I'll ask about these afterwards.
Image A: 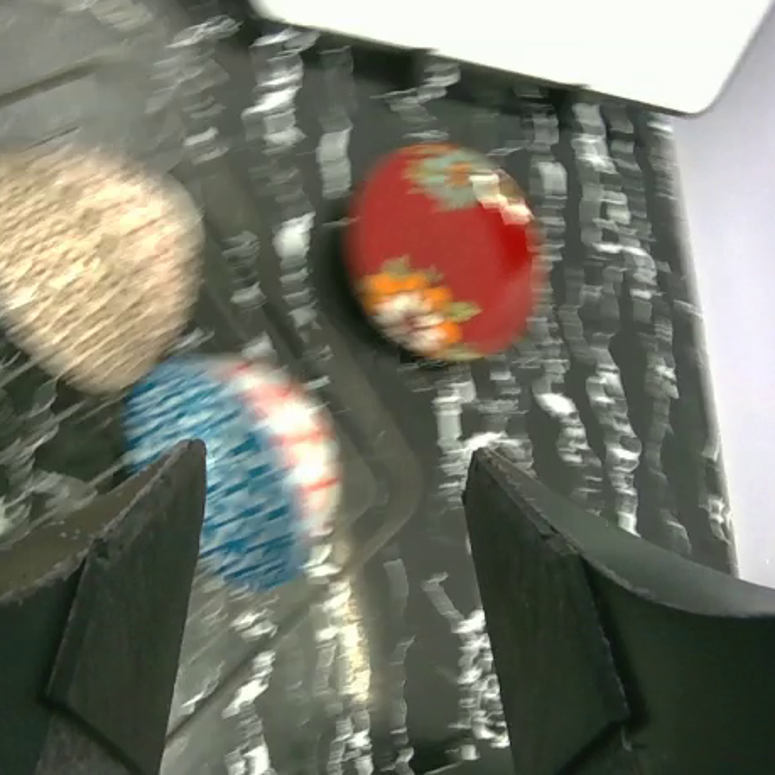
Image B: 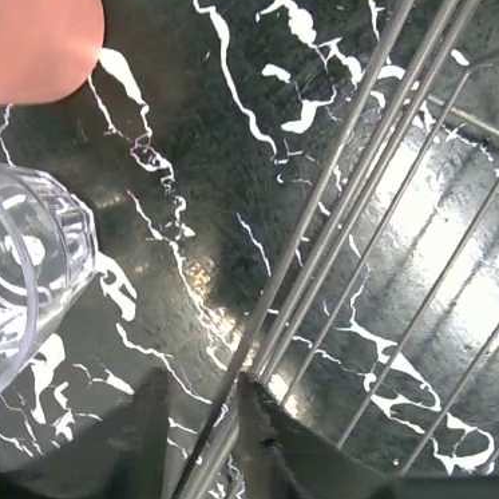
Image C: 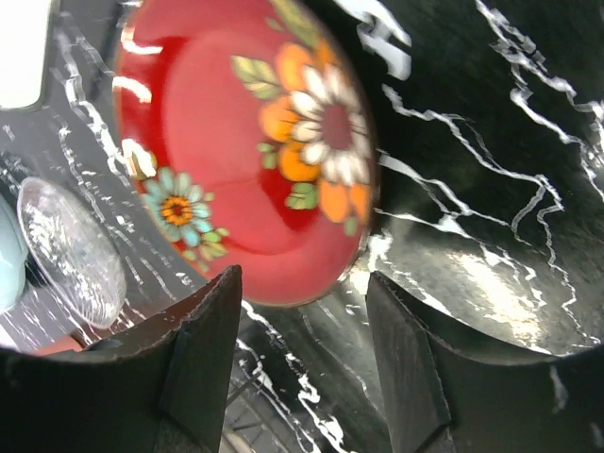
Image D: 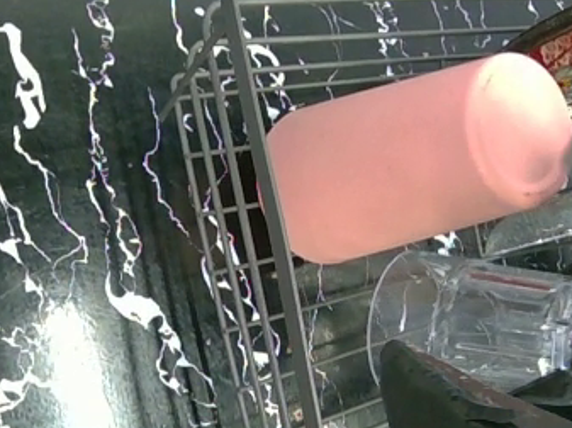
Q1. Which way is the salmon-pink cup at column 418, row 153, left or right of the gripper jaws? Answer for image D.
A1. Right, as far as I can tell.

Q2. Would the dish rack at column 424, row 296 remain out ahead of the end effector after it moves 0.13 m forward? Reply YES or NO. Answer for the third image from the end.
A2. NO

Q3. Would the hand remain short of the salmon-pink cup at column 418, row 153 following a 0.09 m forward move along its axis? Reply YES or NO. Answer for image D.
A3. YES

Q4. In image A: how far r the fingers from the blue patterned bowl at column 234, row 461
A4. approx 0.149 m

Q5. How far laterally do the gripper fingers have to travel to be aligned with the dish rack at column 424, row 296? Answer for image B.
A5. 0.094 m right, more or less.

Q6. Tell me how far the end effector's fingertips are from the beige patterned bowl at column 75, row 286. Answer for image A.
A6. The fingertips are 0.216 m from the beige patterned bowl at column 75, row 286.

